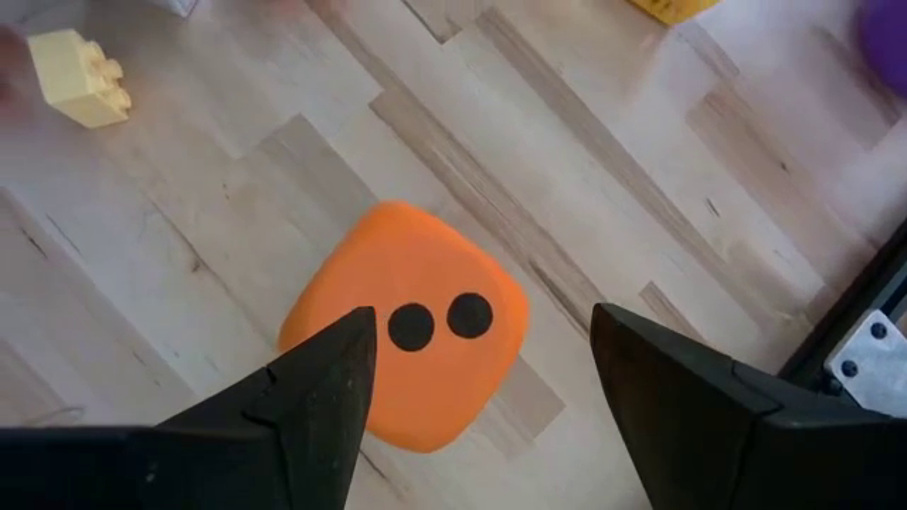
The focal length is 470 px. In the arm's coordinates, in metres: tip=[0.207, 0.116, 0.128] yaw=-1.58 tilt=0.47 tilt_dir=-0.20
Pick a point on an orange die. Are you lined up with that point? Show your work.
Orange die: at (404, 340)
Spot straight below the gripper: (462, 320)
Error right in the image ~ -0.021 m
Error up in the image ~ -0.007 m
Image right, in the arm's axes = (cos(yaw), sin(yaw)) = (cos(-1.58), sin(-1.58)) = (-0.009, -1.000)
Image up, in the arm's axes = (-sin(yaw), cos(yaw)) = (1.000, -0.009)
Move = error right * image right + error up * image up = -0.021 * (-0.009, -1.000) + (-0.007) * (1.000, -0.009) = (-0.007, 0.021) m
Goal = tip + move = (0.207, 0.116) + (-0.007, 0.021) = (0.200, 0.137) m
Distance to move = sqrt((-0.007)**2 + 0.021**2) = 0.022 m
Lined up (within 0.02 m)? 0.022 >= 0.02, so no
